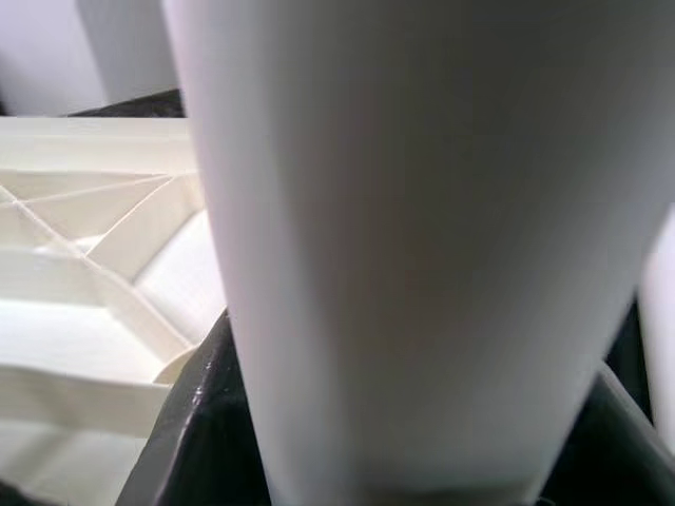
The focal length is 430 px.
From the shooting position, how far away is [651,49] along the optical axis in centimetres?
4.3

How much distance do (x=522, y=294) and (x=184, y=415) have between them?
49 mm

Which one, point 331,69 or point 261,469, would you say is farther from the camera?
point 261,469

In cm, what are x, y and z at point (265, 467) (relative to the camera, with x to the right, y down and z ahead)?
(-1.1, 3.5, 6.7)

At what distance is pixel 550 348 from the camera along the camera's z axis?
0.060 metres

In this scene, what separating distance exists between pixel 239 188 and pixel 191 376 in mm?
31

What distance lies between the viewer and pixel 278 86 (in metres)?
0.047

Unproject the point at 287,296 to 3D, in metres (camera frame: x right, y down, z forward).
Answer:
(-0.007, 0.007, 0.059)

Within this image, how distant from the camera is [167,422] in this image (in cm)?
6.0

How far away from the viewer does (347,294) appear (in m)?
0.057

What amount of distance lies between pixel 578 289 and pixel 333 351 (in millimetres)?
34

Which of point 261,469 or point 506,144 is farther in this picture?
point 261,469

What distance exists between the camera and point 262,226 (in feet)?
0.185

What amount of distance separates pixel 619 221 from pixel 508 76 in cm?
2.4

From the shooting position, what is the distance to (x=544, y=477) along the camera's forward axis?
0.224 feet

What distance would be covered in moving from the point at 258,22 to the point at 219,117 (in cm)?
1.3

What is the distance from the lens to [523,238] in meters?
0.052

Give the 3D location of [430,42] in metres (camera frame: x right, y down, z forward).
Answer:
(0.009, -0.021, 0.043)

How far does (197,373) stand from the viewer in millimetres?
66
